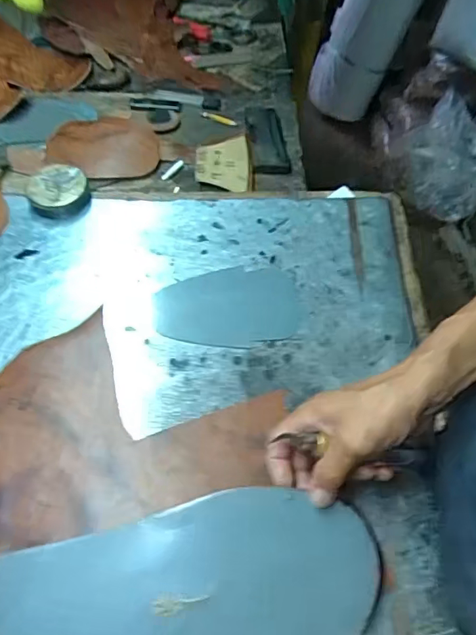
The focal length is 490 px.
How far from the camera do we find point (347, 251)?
0.577m

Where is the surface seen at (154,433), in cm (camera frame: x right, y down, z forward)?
(-7.9, 10.8, 45.9)

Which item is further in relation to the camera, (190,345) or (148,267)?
(148,267)

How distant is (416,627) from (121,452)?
27.7 cm

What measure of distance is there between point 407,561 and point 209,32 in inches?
38.03

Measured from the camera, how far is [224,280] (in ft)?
1.845

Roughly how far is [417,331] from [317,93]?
2.164 metres

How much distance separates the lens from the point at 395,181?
5.637 ft

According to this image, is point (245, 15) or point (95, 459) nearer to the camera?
point (95, 459)

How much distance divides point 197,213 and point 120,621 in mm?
438

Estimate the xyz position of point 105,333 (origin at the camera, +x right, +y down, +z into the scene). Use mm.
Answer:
(-143, 17, 521)

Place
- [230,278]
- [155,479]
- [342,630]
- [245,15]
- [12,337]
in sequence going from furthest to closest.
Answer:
[245,15] → [230,278] → [12,337] → [155,479] → [342,630]

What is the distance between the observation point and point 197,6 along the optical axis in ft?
3.231

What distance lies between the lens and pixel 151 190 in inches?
26.03

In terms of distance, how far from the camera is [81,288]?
553mm

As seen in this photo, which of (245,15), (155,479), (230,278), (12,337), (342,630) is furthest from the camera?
(245,15)

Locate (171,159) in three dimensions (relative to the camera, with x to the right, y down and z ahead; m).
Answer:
(-0.097, -0.231, 0.701)

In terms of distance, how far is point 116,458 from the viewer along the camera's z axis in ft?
1.456

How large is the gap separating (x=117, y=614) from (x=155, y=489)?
96 mm

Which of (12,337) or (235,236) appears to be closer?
(12,337)

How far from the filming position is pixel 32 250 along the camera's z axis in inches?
22.82

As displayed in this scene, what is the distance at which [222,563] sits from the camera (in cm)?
38.5

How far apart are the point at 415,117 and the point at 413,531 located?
1.780 m
